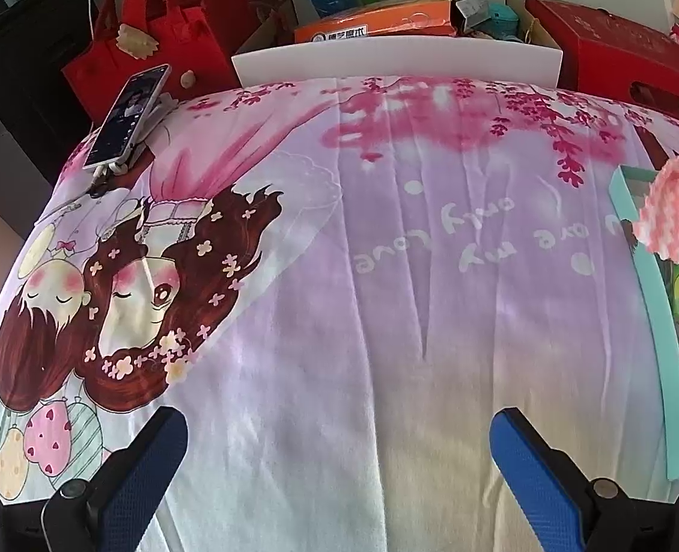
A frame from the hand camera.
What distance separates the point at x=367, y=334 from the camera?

Approx. 20.8 centimeters.

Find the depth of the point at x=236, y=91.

Approx. 41.2 centimeters.

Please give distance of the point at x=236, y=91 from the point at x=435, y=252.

Approx. 34.0 centimeters.

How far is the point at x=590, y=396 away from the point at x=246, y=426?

Approx. 19.6 centimeters.

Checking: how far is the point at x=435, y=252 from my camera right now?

Approx. 23.3 centimeters.

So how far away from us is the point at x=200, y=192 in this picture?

Approx. 30.6 centimeters.

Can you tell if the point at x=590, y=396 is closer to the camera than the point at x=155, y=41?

Yes.

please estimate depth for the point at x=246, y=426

Approx. 18.8 centimeters.

